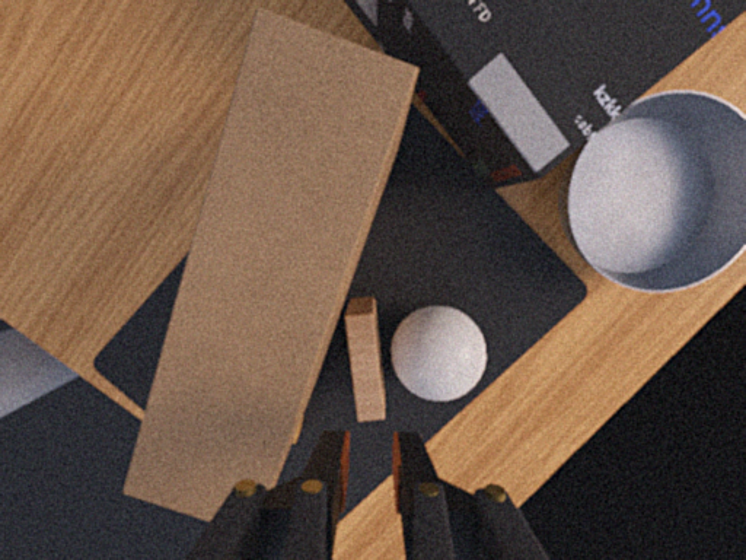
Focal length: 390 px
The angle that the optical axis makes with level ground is 80°.
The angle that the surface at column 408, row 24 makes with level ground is 90°.
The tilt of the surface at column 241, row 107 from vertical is 90°.
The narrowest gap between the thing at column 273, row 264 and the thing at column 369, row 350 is 4 mm.
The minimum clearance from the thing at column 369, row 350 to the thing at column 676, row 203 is 133 mm.
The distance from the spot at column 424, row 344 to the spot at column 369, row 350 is 34 mm.
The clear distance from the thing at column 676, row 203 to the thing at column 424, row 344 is 80 mm.
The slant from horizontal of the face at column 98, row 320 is 0°.
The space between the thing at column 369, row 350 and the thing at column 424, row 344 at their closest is 8 mm.
